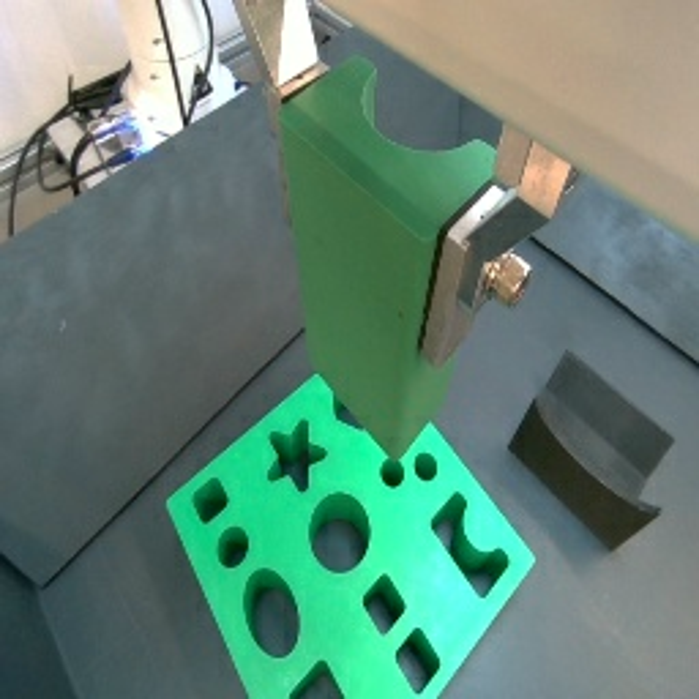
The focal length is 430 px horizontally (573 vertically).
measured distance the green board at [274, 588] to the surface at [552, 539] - 0.272m
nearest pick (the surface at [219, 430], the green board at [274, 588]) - the green board at [274, 588]
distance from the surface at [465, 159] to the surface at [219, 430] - 0.399m
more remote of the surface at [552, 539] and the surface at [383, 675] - the surface at [552, 539]
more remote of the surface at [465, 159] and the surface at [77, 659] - the surface at [77, 659]
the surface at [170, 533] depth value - 0.413m
